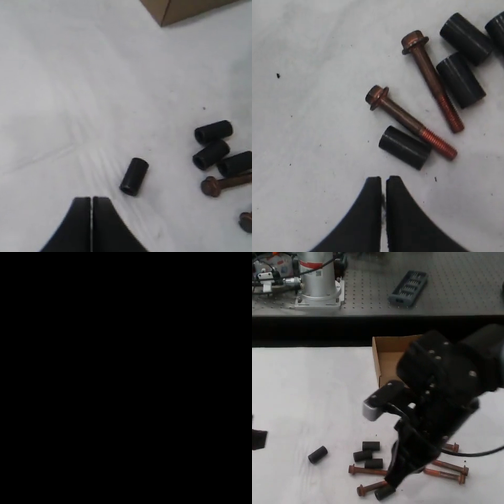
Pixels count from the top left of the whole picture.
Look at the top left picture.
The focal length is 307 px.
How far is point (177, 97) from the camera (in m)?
0.344
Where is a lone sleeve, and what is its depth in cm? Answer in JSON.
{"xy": [133, 176], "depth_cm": 28.4}
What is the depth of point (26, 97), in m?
0.330
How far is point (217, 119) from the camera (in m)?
0.335
